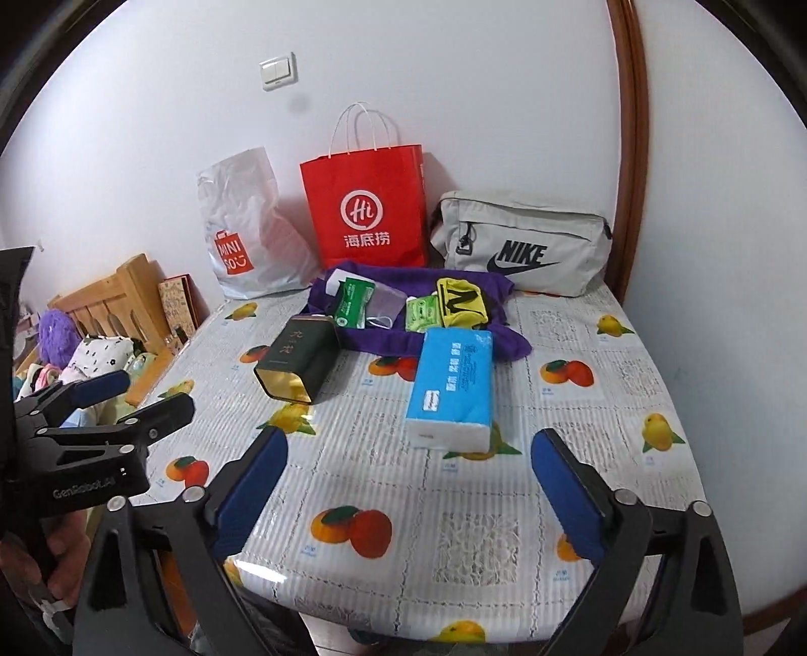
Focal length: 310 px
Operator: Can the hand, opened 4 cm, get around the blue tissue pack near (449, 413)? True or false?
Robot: false
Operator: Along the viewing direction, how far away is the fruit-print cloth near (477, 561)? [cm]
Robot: Somewhere near 23.0 cm.
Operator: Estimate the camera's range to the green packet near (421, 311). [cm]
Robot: Approximately 48.5 cm.
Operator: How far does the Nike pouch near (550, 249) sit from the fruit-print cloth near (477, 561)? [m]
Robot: It's about 0.517 m.
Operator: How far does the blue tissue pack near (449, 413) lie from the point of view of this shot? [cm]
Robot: The blue tissue pack near (449, 413) sits about 30.6 cm away.
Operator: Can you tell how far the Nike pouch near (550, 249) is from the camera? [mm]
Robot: I'd estimate 523 mm.
